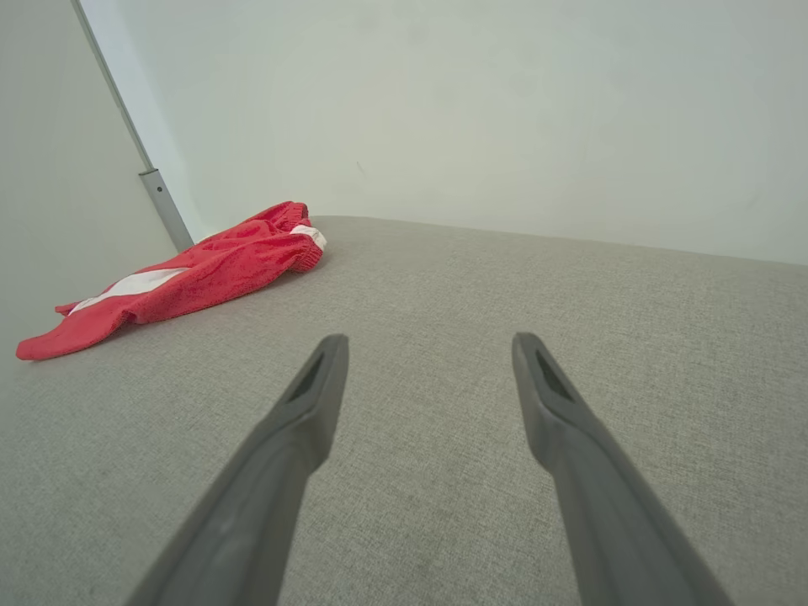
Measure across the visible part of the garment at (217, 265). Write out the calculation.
Actual size ≈ 27.3 cm
Edges: (57, 325), (316, 229)
Apparent size = √((316 − 57)² + (325 − 229)²) = 276 px
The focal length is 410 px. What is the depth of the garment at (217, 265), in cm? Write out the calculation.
Distance from the camera = focal length × actual size ÷ apparent size = 410 × 27.3 ÷ 276 = 40.6 cm
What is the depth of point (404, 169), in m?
0.663
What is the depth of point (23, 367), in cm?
35.9
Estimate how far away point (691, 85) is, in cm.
42.0
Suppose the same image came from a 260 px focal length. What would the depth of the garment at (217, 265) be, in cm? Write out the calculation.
Distance from the camera = focal length × actual size ÷ apparent size = 260 × 27.3 ÷ 276 = 25.7 cm
